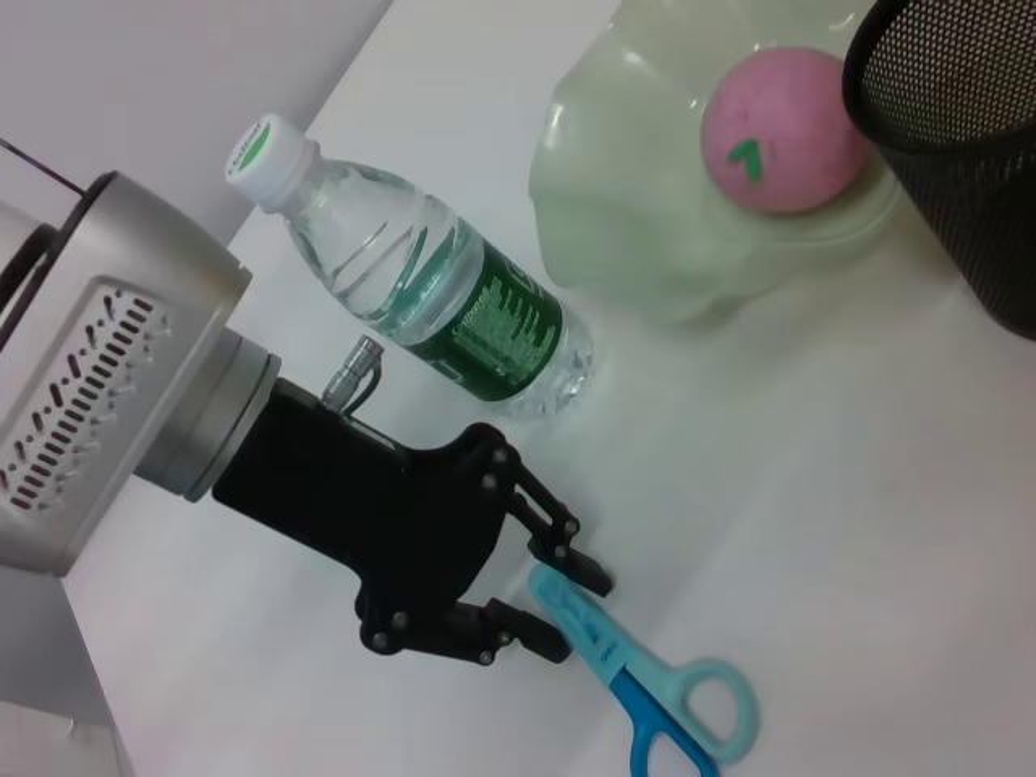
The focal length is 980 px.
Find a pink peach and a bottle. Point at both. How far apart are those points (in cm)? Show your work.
Pink peach: at (781, 131), depth ≈ 37.1 cm
Bottle: at (445, 292), depth ≈ 39.4 cm
Offset across the image ≈ 14.1 cm
Depth offset = 39.4 − 37.1 = 2.3 cm
Distance = √(offset across the image² + depth offset²) = √(14.1² + 2.3²) = 14.3 cm
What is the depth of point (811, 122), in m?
0.37
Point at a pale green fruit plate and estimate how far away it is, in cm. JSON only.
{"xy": [648, 243], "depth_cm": 44.2}
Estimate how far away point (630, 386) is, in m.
0.43
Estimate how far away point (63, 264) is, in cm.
24.4
